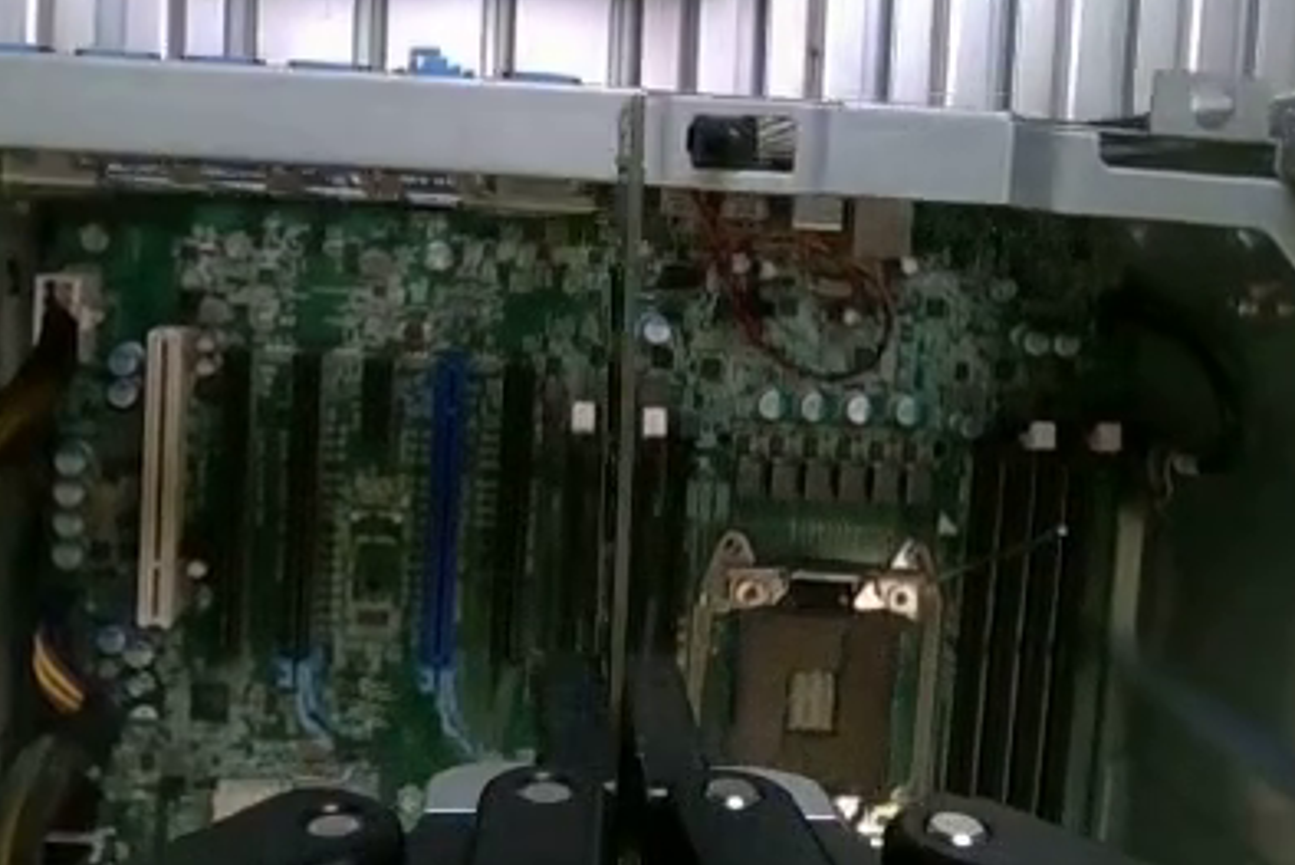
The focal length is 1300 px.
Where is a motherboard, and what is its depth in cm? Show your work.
Location: (346, 445)
Edges: (43, 530), (960, 524)
Size in pixels = sqrt((960 - 43)**2 + (530 - 524)**2) = 917 px
Actual size ~ 27.4 cm
Distance = focal length * actual size / size in pixels = 1300 * 27.4 / 917 = 38.8 cm
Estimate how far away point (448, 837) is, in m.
0.109
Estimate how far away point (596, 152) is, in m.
0.231
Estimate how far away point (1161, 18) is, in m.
0.408
